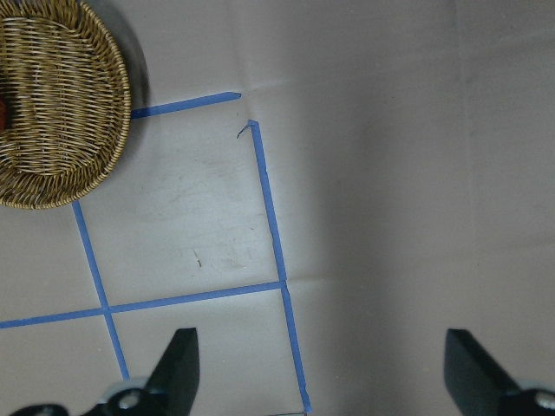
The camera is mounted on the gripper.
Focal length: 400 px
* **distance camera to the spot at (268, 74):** 45 cm
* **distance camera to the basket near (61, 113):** 47 cm
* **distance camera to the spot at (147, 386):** 11 cm
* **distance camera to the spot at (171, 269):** 51 cm
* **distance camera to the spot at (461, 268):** 49 cm
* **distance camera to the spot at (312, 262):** 50 cm
